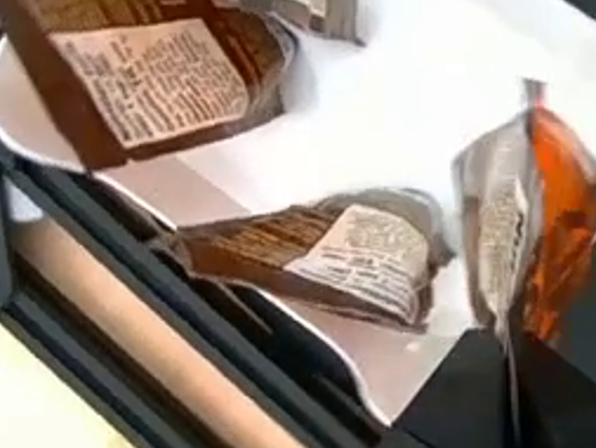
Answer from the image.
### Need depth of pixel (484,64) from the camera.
The depth is 294 millimeters.

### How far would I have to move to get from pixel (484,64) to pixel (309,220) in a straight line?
Close to 101 millimeters.

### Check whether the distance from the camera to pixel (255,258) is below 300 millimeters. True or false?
true

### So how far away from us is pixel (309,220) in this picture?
Around 252 millimeters.

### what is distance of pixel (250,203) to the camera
Looks like 328 millimeters.

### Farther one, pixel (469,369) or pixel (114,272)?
Pixel (114,272), it's more distant.

